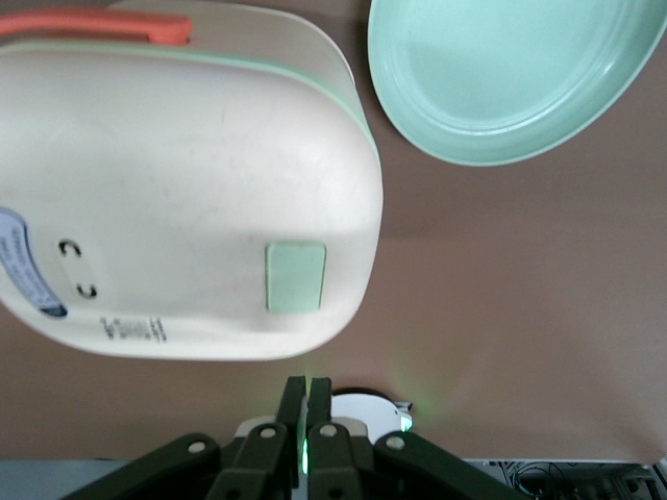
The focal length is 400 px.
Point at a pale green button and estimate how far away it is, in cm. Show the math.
Location: (296, 277)
Endpoints: (266, 277), (323, 277)
Size in pixels = 323 − 266 = 57 px
Real size ≈ 2.6 cm
Depth = focal length × real size / size in pixels = 400 × 2.6 / 57 = 18.2 cm
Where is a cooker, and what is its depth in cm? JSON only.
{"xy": [177, 197], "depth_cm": 15.2}
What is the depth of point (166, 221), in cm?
15.9
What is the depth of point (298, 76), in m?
0.15
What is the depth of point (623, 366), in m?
0.58
